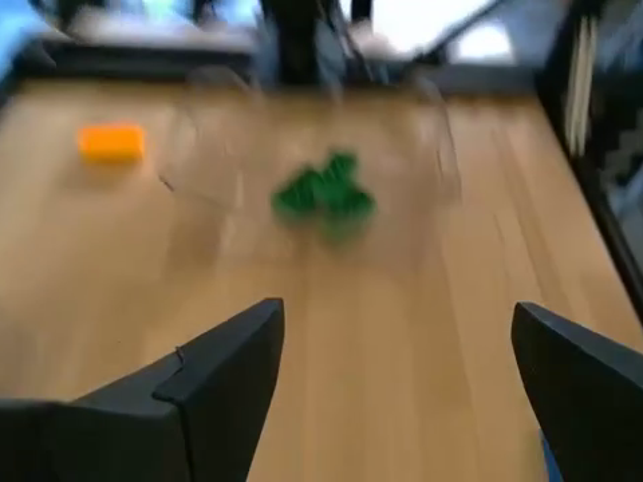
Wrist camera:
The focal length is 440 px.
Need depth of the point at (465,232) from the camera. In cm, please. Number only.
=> 47
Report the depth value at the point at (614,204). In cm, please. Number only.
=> 50
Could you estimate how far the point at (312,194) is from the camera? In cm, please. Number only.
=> 46
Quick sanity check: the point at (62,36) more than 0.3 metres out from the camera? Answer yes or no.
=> Yes.
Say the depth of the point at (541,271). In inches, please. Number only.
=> 17
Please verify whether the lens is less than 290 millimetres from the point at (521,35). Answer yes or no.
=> No.
